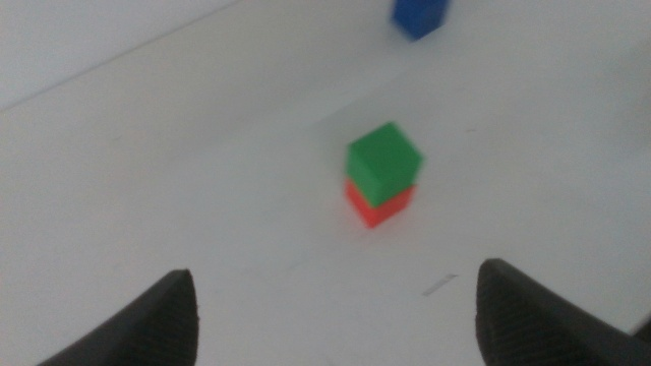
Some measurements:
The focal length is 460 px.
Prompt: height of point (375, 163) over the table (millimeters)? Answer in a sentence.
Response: It's 101 millimetres up.

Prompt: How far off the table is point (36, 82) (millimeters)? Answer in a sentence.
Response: It's 30 millimetres up.

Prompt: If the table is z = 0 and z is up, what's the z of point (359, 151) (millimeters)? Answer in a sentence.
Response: It's 105 millimetres up.

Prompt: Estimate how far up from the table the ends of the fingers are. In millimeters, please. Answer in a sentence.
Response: The tips are 330 millimetres up.

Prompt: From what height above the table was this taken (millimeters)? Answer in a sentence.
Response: The camera is at 449 millimetres.

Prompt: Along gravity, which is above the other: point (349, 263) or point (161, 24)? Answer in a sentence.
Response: It's point (161, 24).

